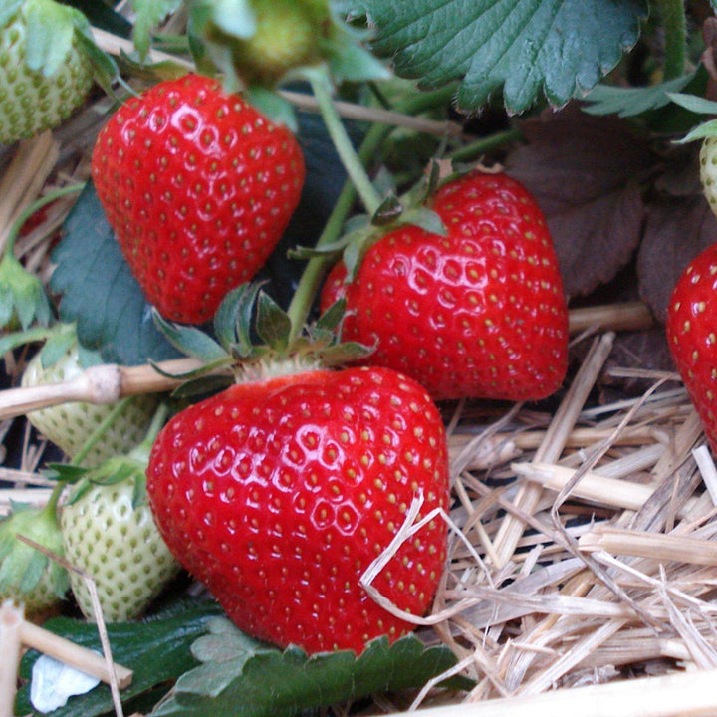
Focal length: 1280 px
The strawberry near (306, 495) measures 38 mm across.
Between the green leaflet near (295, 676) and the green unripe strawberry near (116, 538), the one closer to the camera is the green leaflet.
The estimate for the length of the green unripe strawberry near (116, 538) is 23 mm.
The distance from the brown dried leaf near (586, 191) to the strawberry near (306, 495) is 75 mm.
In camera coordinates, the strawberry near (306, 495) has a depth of 160 mm.
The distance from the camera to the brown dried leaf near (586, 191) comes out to 203 mm.
